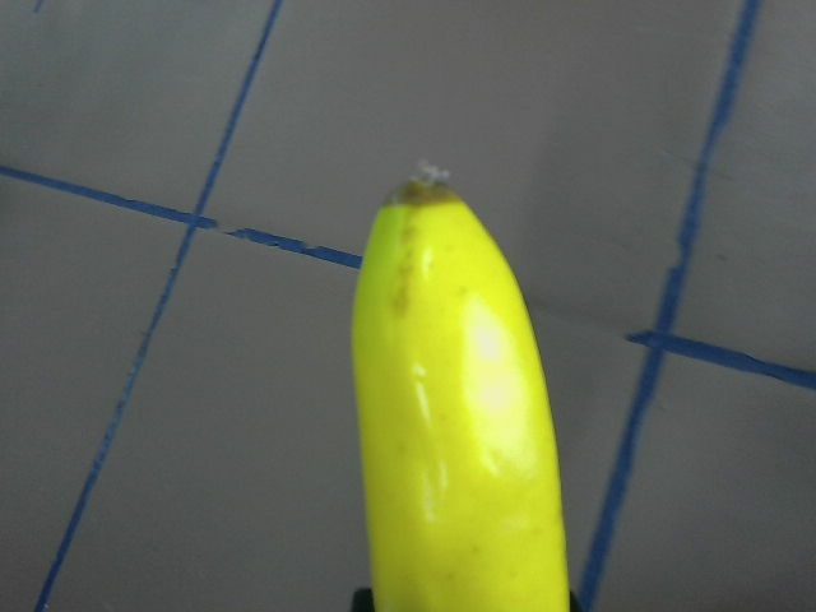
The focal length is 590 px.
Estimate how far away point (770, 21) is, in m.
0.370
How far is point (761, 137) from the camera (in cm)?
35.5
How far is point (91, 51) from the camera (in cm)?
66.3
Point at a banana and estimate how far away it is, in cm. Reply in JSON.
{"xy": [463, 487], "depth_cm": 10.4}
